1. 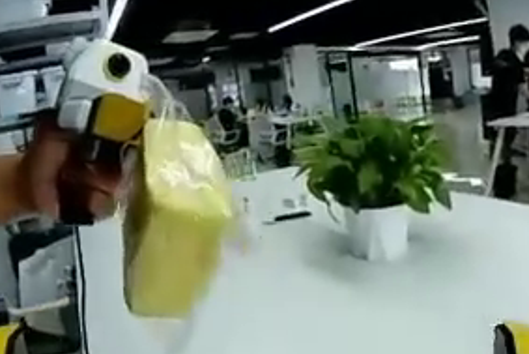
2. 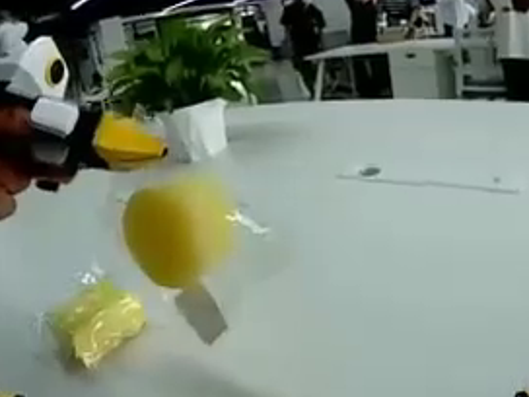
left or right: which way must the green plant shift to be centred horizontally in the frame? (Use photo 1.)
Left

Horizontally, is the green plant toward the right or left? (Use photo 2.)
Left

